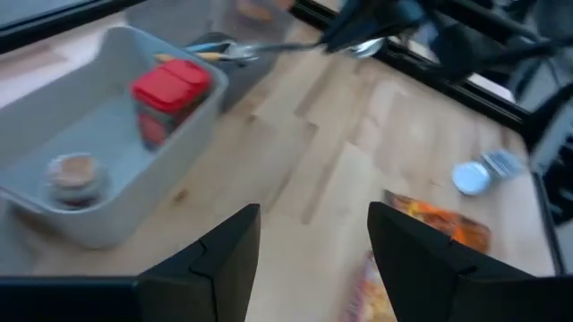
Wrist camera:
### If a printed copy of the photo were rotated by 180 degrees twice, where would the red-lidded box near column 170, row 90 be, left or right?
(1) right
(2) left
2

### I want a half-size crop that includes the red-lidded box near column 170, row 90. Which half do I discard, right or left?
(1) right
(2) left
1

